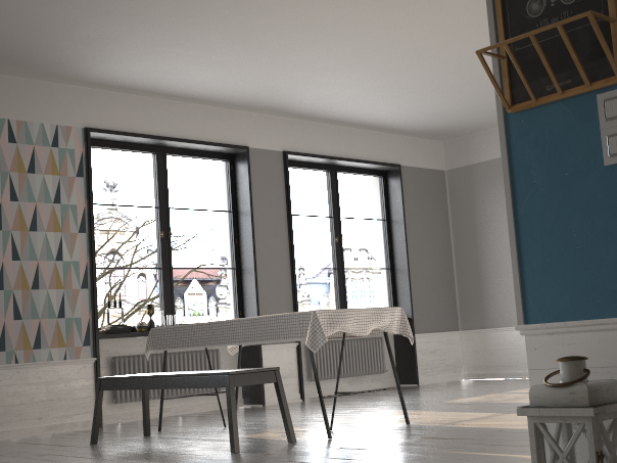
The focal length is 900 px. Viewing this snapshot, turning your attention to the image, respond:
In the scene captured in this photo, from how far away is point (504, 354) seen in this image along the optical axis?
35.0 feet

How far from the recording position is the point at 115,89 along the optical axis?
326 inches

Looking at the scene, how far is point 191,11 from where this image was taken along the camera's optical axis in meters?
6.51

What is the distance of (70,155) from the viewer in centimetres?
797

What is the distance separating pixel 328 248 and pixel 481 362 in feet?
137

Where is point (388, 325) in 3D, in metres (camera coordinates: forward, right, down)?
(6.02, 0.54, 0.63)

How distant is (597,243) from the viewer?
3.17 meters

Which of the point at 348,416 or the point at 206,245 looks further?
the point at 206,245

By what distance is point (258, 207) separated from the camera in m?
9.30

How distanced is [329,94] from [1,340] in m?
3.82

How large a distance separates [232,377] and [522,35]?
9.29 feet

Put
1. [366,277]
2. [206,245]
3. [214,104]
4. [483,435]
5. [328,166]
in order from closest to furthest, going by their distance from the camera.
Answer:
[483,435] < [214,104] < [328,166] < [206,245] < [366,277]

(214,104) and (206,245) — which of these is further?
(206,245)

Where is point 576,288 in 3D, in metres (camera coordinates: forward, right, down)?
(3.23, 0.97, 0.21)

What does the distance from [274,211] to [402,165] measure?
7.13 ft

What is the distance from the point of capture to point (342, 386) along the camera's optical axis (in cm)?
1009

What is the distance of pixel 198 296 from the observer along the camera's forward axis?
46078 millimetres

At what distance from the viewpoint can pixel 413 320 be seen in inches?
416

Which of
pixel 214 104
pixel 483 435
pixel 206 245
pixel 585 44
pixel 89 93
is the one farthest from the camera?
pixel 206 245

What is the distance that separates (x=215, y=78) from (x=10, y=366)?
301 centimetres

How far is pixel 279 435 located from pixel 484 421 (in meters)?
1.34

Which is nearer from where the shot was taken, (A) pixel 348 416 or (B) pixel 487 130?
(A) pixel 348 416

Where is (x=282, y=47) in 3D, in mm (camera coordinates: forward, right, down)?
(7416, -212, -1506)
